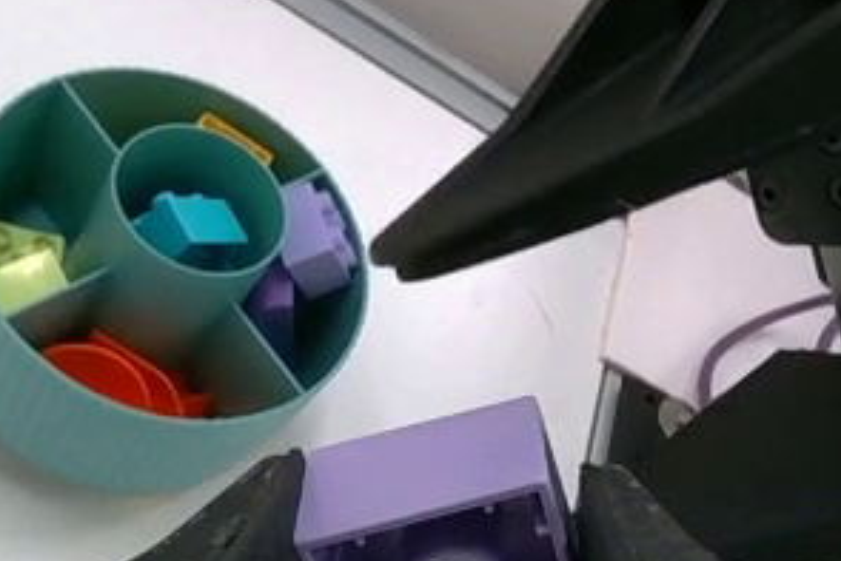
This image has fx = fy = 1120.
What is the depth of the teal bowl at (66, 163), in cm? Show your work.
Physical span: about 16.0 cm
Edge pixels: (84, 482), (215, 90)
Span in the image = sqrt((215 - 84)^2 + (482 - 90)^2) = 413 px
Distance from the camera = focal length * physical span / span in the image = 1120 * 16.0 / 413 = 43.4 cm
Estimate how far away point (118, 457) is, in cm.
39.5
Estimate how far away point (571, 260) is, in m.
0.645
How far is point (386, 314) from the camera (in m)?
0.558
